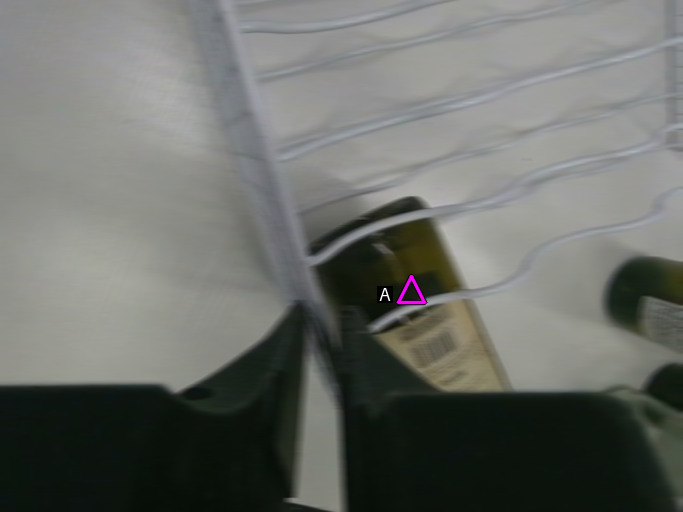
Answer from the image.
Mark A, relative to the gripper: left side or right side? right
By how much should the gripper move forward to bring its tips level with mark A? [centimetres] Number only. 4.3
